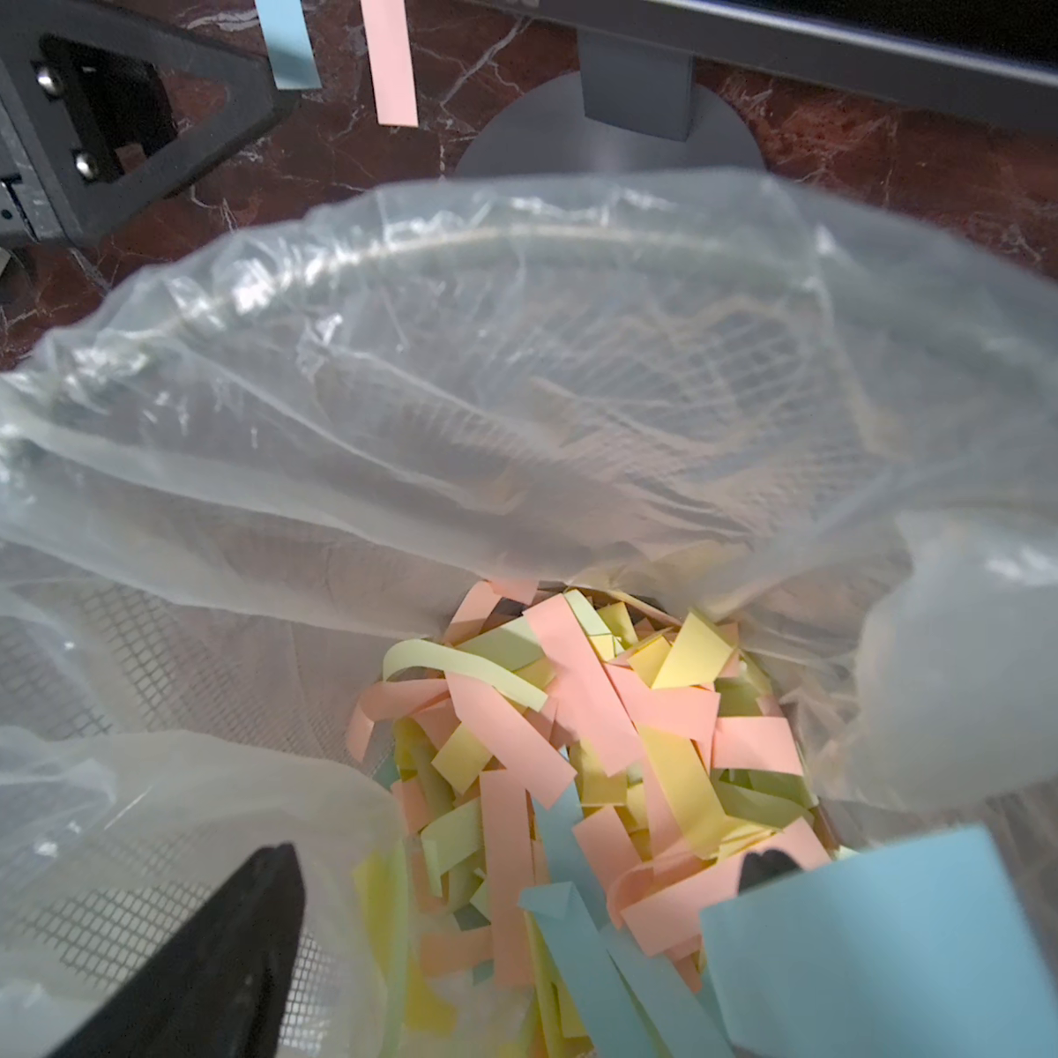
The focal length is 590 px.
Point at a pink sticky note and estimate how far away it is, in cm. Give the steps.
Pixel: (490, 714)
Edges: (448, 674), (563, 793)
Span in pixels = √((563 - 448)² + (793 - 674)²) = 165 px
True span ≈ 6.6 cm
Depth = focal length × true span / span in pixels = 590 × 6.6 / 165 = 23.6 cm
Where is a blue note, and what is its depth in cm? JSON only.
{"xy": [878, 957], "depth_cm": 5.3}
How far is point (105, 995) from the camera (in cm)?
13.3
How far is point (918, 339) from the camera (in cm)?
7.0
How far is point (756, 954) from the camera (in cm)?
7.0
